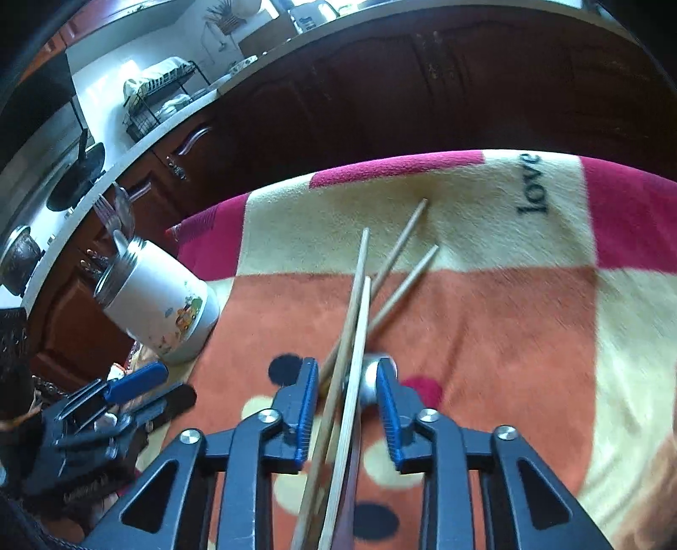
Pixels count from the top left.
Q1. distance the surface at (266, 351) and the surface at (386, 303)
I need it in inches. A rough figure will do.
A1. I'd say 4 inches.

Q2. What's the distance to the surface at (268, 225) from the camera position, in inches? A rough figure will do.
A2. Close to 10 inches.

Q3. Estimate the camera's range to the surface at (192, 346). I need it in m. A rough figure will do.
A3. Roughly 0.24 meters from the viewpoint.

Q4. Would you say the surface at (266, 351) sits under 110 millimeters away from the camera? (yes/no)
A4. no

